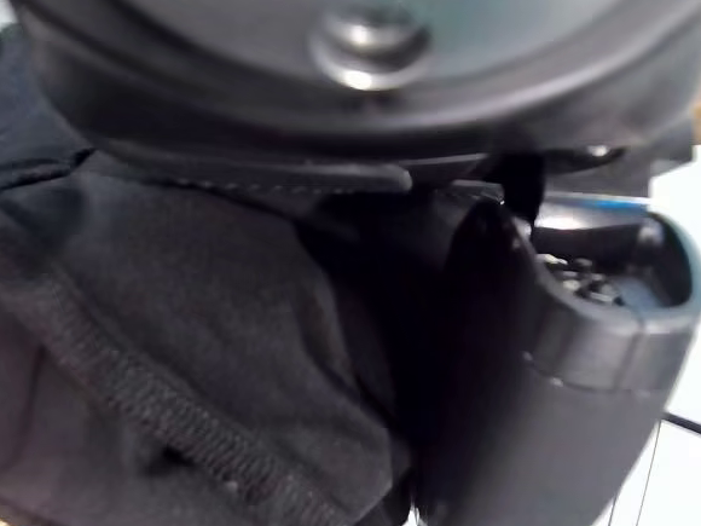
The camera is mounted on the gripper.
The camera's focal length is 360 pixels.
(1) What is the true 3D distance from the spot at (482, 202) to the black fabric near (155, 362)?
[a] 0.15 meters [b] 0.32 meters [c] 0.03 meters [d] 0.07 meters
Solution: [d]
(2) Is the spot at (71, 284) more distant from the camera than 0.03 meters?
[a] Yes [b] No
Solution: [a]
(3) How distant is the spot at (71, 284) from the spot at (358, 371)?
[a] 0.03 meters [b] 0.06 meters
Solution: [b]
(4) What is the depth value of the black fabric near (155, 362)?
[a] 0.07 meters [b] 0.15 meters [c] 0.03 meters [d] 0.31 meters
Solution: [a]
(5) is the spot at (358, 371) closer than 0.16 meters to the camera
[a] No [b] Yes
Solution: [b]
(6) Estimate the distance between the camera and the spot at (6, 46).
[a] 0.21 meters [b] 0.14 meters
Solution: [b]
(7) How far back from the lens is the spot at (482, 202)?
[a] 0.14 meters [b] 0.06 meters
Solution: [b]
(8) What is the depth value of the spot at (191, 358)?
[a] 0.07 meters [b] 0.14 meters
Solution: [a]
